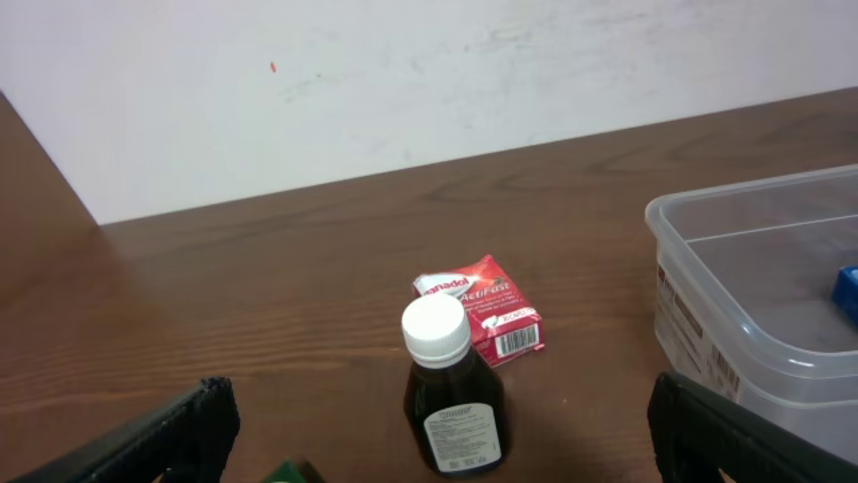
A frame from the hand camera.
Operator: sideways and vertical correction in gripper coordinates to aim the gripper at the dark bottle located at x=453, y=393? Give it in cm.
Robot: To center the dark bottle located at x=453, y=393 on the tool axis, the gripper moves 1.1 centimeters right and 8.3 centimeters down.
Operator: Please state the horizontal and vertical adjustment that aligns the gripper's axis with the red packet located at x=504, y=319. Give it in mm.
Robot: Aligning the claw with the red packet located at x=504, y=319 in the gripper's frame takes 49 millimeters right and 104 millimeters down.
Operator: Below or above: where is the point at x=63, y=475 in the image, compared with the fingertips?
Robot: In the image, the point at x=63, y=475 is below the fingertips.
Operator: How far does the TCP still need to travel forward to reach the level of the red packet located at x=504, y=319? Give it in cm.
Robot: The red packet located at x=504, y=319 lies ahead of the gripper tips, along the gripper axis, by 17.0 centimeters.
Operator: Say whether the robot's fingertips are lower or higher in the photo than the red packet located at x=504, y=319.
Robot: In the photo, the robot's fingertips appear lower than the red packet located at x=504, y=319.
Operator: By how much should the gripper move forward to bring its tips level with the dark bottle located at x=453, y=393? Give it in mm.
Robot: Ignoring sideways offset, the dark bottle located at x=453, y=393 is ahead of the fingertips along the gripper's axis by 83 millimeters.
